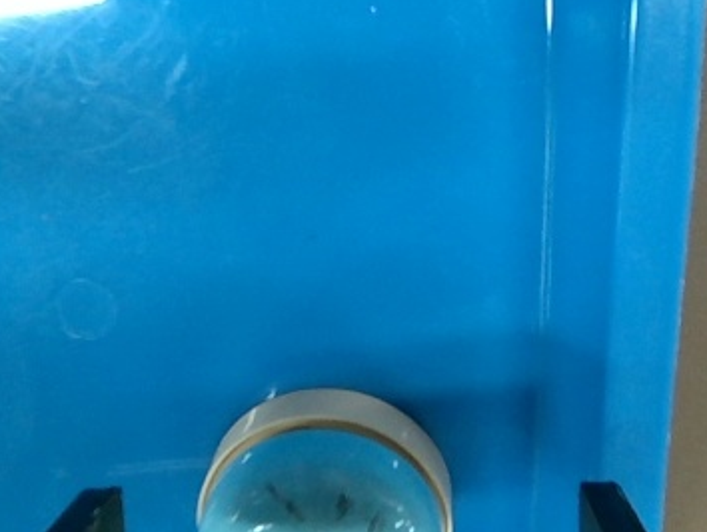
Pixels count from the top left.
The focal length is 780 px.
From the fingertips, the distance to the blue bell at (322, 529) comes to 1.0 centimetres.
